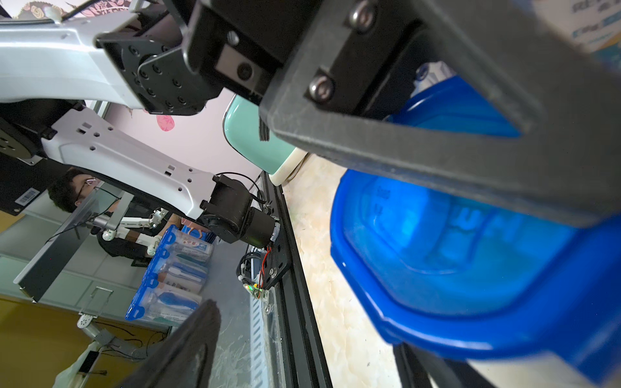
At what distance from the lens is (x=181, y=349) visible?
2.68 inches

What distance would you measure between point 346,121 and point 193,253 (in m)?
0.739

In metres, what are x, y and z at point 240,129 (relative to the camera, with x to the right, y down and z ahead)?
(-0.129, -0.111, 0.453)

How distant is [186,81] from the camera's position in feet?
0.532

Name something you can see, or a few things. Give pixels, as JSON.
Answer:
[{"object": "blue lid", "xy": [470, 254]}]

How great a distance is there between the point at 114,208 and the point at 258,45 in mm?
951

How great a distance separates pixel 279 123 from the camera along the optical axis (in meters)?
0.078

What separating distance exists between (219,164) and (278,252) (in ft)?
1.373

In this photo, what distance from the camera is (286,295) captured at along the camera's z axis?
33.5 cm

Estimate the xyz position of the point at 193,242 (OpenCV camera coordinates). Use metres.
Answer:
(-0.352, 0.169, 0.703)

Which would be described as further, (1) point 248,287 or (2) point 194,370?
(1) point 248,287

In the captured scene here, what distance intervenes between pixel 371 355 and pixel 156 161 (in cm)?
35.0

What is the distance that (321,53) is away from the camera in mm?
70

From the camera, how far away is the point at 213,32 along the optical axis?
0.074 m

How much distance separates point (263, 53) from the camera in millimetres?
84

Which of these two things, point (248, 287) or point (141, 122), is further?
point (141, 122)

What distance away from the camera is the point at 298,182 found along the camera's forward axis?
48.5 cm
